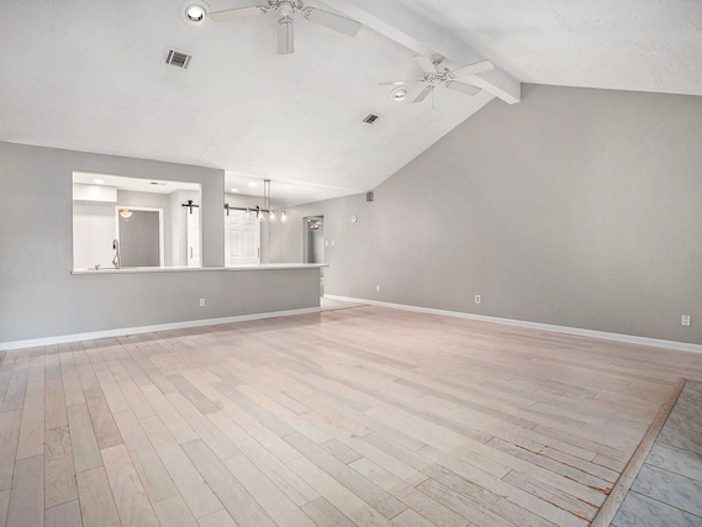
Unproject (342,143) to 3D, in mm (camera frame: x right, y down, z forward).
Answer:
(-145, -1943, 5940)

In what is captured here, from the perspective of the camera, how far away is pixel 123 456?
1.95 metres

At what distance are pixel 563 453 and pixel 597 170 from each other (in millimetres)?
4087

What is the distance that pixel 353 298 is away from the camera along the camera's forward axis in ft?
27.7

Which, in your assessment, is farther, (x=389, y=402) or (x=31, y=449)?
(x=389, y=402)

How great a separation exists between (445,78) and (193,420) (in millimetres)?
4260

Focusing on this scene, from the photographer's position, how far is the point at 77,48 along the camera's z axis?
3.34 m

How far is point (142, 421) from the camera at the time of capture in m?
2.35

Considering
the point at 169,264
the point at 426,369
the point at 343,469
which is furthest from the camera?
the point at 169,264

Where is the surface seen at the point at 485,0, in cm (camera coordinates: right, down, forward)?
(114, -222, 312)

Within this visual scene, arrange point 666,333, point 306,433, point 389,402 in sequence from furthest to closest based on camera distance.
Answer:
point 666,333 → point 389,402 → point 306,433

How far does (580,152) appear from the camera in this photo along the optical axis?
4.93 metres

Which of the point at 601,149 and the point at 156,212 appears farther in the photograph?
the point at 156,212

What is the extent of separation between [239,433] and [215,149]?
4246 millimetres

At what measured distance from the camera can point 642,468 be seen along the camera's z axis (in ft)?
6.30

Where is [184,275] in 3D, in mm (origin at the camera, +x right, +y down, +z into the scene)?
(-2454, 182, 5328)

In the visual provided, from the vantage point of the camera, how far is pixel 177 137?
4800 millimetres

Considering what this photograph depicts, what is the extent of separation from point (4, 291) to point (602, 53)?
679 cm

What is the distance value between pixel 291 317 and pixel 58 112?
408 centimetres

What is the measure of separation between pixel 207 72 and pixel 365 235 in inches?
187

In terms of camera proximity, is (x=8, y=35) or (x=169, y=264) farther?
(x=169, y=264)

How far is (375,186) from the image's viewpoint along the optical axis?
774 centimetres

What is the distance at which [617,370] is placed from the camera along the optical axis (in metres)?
3.49
